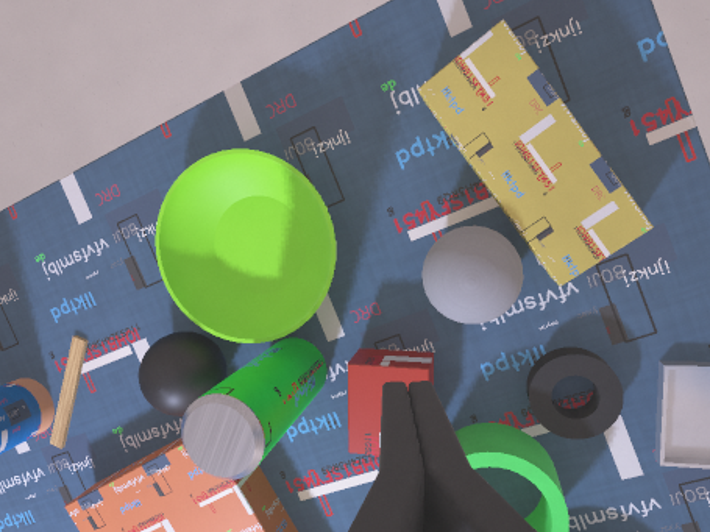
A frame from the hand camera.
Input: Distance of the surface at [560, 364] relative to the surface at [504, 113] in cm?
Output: ~17.5 centimeters
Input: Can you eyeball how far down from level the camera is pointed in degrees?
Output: ~75 degrees
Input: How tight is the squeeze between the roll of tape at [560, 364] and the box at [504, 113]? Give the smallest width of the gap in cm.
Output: ~5.3 centimeters
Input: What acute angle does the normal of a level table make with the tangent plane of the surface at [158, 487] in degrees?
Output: ~90 degrees
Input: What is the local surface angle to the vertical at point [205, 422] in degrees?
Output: ~90 degrees
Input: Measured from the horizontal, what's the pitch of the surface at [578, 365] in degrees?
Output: ~0 degrees
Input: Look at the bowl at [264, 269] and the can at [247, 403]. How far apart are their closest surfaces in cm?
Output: ~0.7 centimeters
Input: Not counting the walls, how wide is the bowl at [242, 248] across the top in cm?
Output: ~13.6 centimeters
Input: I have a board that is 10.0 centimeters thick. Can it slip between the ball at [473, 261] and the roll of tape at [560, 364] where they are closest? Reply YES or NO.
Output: NO
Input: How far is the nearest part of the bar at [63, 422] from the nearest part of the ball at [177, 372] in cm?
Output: ~8.7 centimeters
